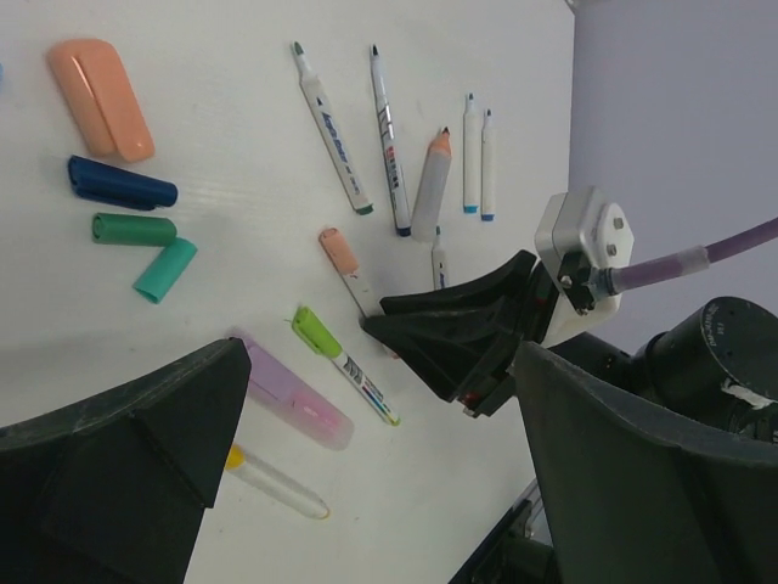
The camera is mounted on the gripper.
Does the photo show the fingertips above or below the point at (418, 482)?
above

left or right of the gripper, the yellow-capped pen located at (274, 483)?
left

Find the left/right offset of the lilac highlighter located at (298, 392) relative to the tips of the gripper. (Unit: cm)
left by 5.1

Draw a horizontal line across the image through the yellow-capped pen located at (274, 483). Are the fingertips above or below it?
above

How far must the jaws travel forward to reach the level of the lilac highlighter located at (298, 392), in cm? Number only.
4.6

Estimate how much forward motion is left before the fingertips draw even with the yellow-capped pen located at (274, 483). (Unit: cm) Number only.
0.5

